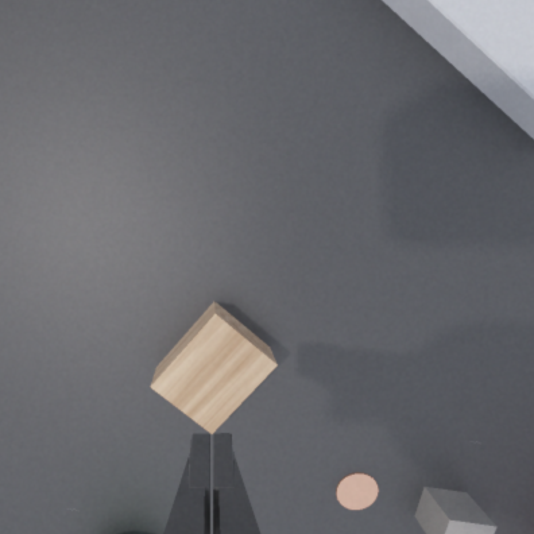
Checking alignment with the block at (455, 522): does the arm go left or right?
I'm going with right.

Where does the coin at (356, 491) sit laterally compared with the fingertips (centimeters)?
Looks like 8.7 cm to the right.

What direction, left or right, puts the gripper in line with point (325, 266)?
Right!

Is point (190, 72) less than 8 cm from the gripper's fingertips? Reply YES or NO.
NO.

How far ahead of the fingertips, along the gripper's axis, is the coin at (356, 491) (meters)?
About 0.115 m along the axis.

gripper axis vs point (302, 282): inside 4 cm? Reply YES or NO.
NO.

